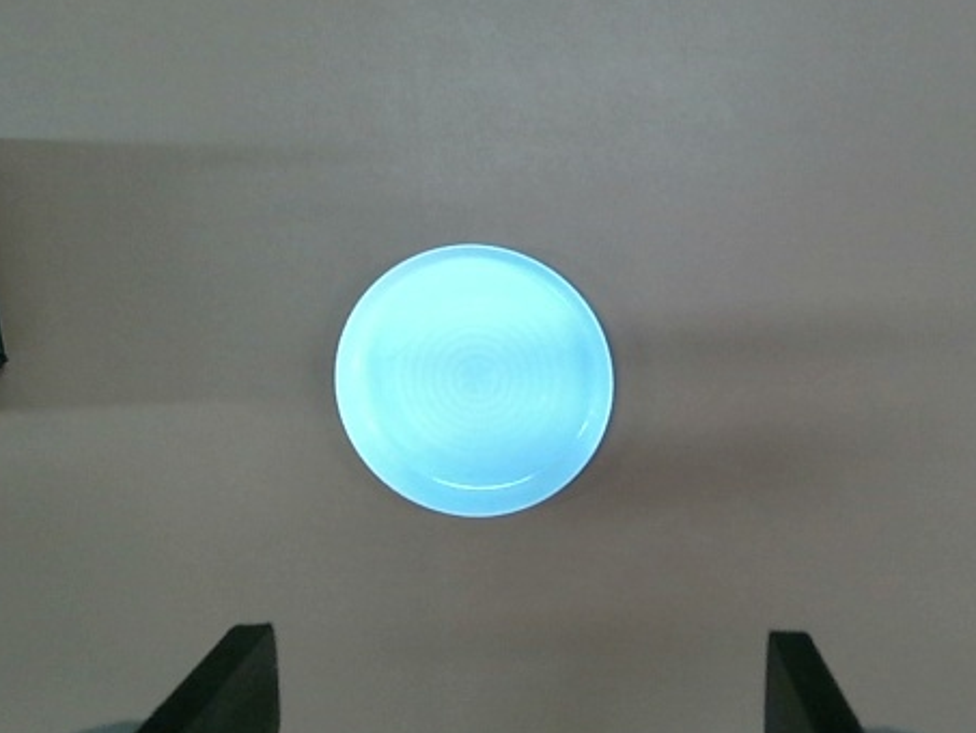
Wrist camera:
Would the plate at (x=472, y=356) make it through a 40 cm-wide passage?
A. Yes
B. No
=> A
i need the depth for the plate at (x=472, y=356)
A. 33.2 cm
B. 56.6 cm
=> B
